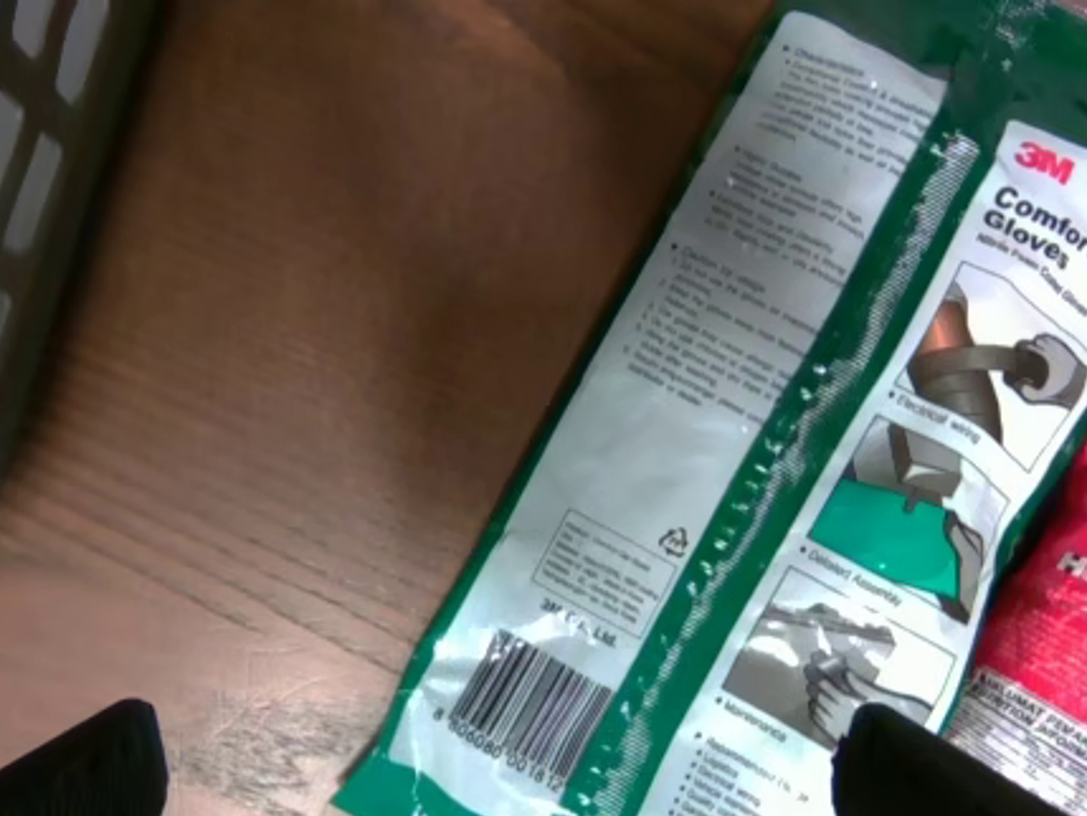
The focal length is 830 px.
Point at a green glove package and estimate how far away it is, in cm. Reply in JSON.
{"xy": [959, 178], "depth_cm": 22.1}
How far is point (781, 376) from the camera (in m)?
0.22
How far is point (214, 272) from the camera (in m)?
0.23
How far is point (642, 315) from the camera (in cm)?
22.7
